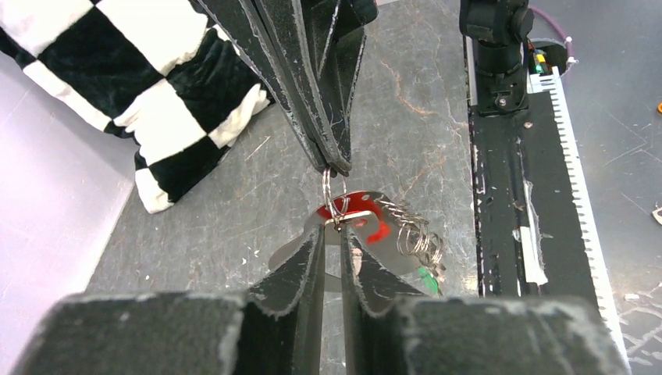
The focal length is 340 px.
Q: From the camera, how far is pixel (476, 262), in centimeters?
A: 42.2
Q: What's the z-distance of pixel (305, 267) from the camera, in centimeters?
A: 9.6
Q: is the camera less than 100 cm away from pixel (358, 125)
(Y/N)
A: Y
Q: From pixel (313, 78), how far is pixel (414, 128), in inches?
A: 18.0
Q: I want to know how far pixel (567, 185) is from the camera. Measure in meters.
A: 0.423
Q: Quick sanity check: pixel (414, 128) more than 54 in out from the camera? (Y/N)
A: N
